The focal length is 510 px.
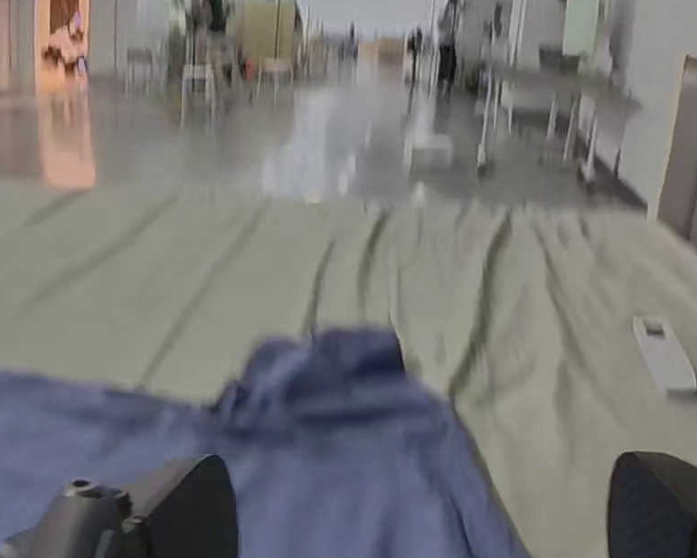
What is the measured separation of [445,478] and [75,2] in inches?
319.57

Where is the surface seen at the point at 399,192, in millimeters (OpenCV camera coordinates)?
(280, -487, 2844)

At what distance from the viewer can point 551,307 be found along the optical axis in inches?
25.81

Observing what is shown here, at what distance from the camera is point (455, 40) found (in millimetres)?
6454

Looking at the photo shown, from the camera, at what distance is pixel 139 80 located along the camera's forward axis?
6.06 meters

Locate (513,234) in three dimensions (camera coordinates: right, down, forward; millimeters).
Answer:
(299, -79, 894)

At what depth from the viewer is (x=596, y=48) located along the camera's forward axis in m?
3.17

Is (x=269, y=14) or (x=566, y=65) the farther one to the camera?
(x=269, y=14)

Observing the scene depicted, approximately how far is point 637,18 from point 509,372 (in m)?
3.47

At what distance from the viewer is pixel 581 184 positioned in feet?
10.40

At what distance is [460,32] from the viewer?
6.53m

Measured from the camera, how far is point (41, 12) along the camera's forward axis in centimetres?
603.0

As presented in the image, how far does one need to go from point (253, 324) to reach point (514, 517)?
1.208ft

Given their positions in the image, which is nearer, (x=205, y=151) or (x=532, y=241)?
(x=532, y=241)

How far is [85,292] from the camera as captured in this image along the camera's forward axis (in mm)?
648

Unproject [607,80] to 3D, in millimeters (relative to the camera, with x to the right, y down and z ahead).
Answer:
(1711, -1320, 2946)

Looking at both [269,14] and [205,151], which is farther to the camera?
[269,14]

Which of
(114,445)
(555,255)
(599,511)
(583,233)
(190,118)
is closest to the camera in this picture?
(599,511)

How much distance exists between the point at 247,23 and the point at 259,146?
358.6 centimetres

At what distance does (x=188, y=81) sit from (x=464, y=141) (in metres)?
2.56

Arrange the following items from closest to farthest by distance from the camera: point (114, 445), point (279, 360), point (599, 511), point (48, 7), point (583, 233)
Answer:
point (599, 511) → point (114, 445) → point (279, 360) → point (583, 233) → point (48, 7)

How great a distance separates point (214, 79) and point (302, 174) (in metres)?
2.29

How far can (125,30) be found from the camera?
20.340ft
